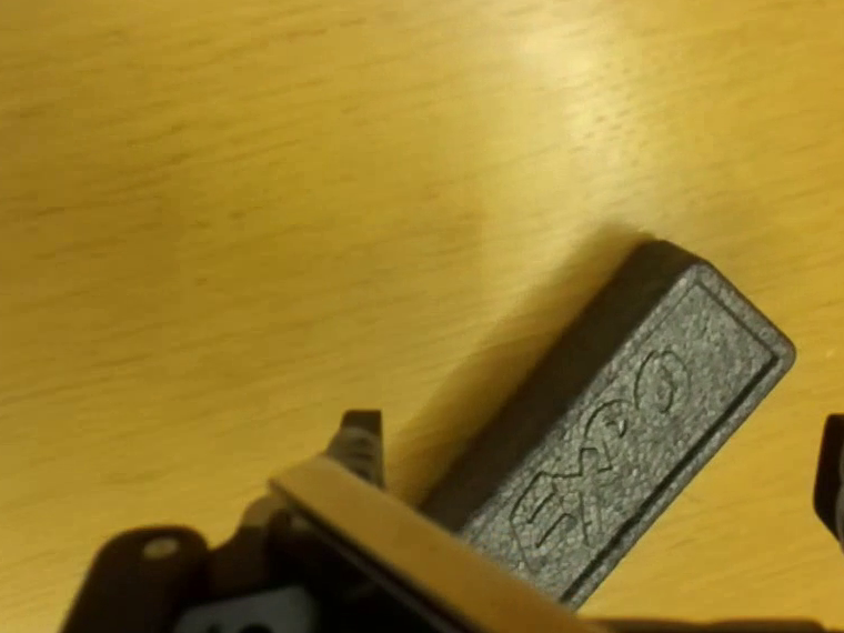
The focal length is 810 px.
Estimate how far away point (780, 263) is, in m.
0.259
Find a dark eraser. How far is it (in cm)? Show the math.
Pixel: (661, 368)
Opposite edges: (538, 364), (683, 487)
Size in pixels = √((683 − 538)² + (487 − 364)²) = 190 px
Physical size ≈ 5.6 cm
Distance from the camera = focal length × physical size / size in pixels = 810 × 5.6 / 190 = 23.9 cm
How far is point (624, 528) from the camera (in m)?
0.243
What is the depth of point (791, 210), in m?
0.254
